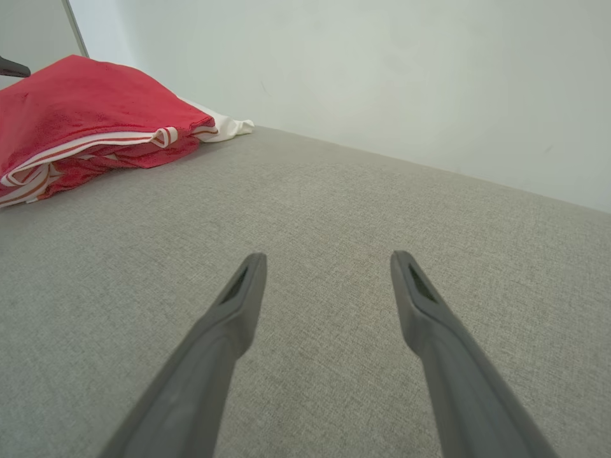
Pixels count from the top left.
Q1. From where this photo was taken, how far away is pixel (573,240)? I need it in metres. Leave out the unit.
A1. 0.22

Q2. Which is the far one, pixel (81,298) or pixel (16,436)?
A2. pixel (81,298)

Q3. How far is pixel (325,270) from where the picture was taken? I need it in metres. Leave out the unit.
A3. 0.22

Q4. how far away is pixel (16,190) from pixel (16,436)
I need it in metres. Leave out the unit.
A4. 0.28

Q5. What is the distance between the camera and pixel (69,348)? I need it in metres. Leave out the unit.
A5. 0.20

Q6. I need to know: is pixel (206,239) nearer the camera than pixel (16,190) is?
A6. yes

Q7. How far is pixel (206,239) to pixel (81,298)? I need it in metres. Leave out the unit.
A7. 0.09

